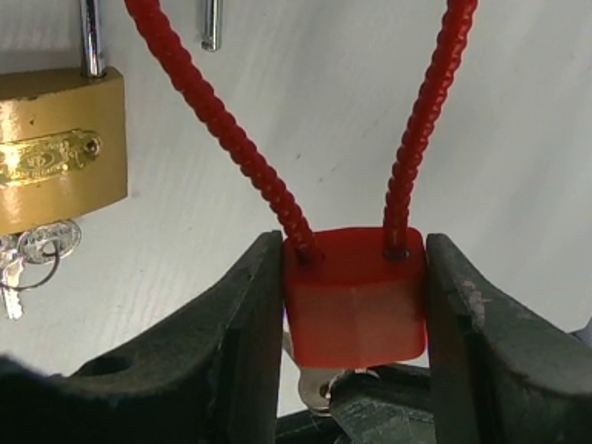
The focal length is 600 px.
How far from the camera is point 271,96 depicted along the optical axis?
233 mm

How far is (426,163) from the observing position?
31.2 cm

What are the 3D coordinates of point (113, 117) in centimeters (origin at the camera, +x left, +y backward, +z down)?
(5.6, -19.1, -3.3)

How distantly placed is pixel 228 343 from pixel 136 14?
5.5 cm

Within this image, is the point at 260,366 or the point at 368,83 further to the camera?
the point at 368,83

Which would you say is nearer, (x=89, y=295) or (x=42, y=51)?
(x=42, y=51)

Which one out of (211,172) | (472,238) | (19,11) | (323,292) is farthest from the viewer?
(472,238)

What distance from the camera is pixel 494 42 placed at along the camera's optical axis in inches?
11.26

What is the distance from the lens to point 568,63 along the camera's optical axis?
333 millimetres

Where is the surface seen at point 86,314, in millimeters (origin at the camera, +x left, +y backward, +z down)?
(80, -247, 35)

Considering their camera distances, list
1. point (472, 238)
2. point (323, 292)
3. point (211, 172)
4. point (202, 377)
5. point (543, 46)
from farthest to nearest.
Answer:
point (472, 238), point (543, 46), point (211, 172), point (323, 292), point (202, 377)

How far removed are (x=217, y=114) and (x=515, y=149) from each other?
11.32 inches

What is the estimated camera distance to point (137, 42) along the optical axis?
0.635 feet

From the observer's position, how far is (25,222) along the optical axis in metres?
0.191

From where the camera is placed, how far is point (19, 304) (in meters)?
0.227

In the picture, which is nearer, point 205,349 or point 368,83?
point 205,349

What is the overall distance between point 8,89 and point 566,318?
549 millimetres

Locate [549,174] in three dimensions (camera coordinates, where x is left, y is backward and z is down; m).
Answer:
(-0.174, -0.395, -0.032)

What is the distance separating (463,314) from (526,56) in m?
0.258

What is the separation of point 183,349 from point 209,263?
18.4cm

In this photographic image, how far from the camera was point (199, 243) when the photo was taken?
25.8cm

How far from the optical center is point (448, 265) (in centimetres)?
11.8

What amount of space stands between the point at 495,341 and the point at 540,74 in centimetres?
28.5
